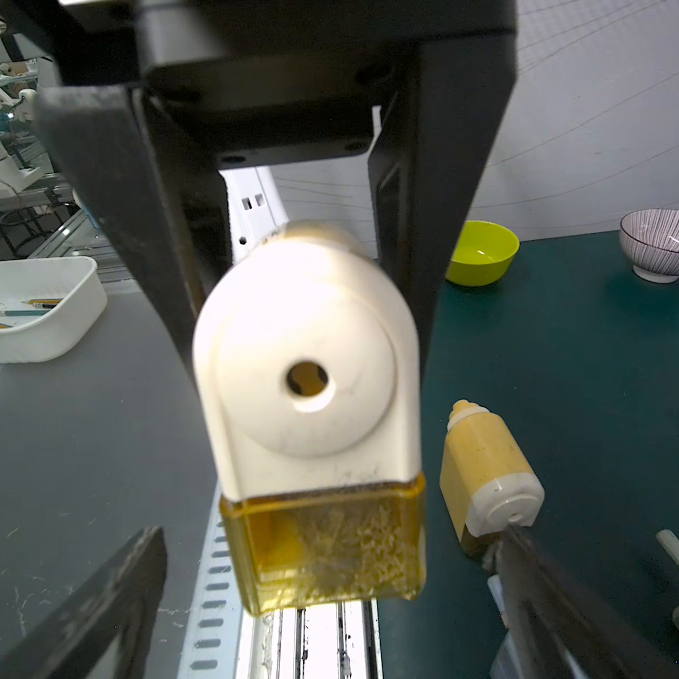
left/right + up/down from the gripper axis to the translucent yellow sharpener tray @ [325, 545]
0.1 cm left, then 0.9 cm up
